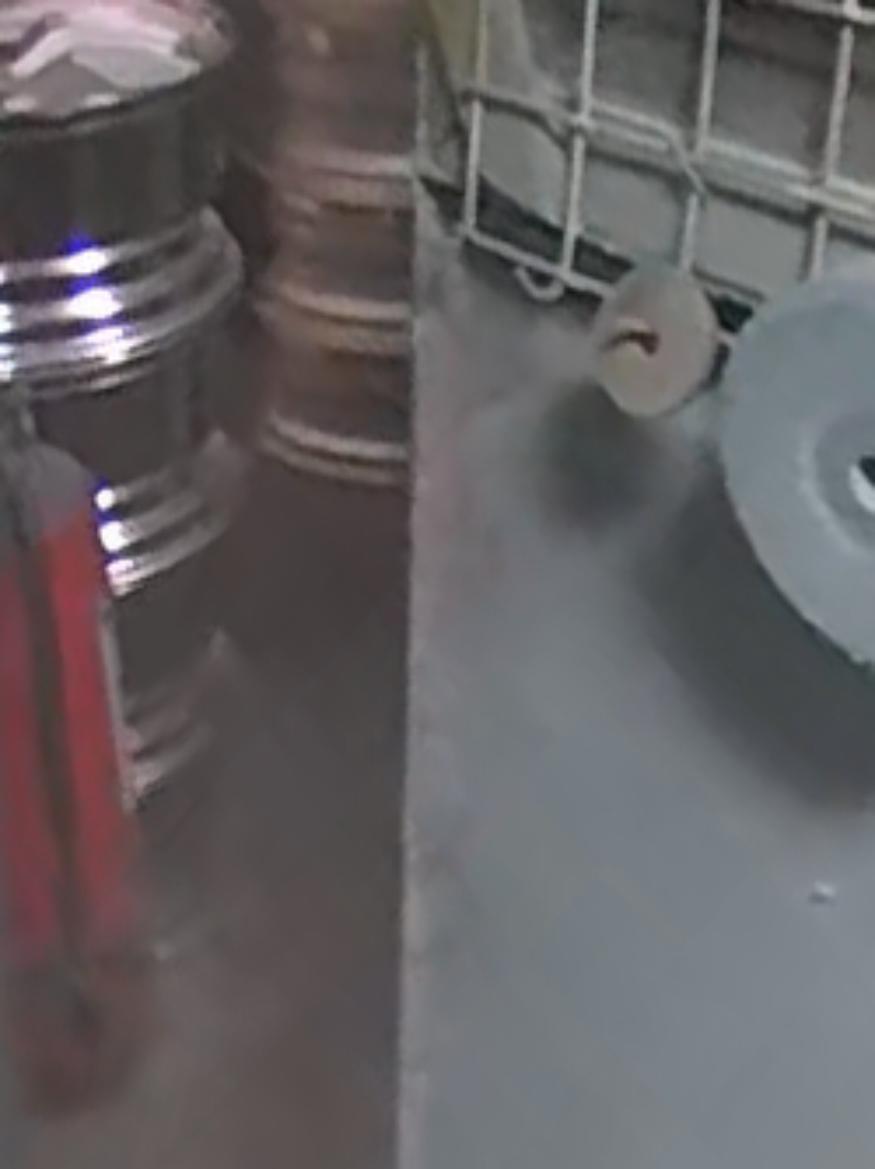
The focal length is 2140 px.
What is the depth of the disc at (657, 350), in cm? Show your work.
Edge pixels: (657, 262), (657, 418)
True span ≈ 5.2 cm
Apparent span = 418 − 262 = 156 px
Depth = focal length × true span ÷ apparent span = 2140 × 5.2 ÷ 156 = 71.3 cm
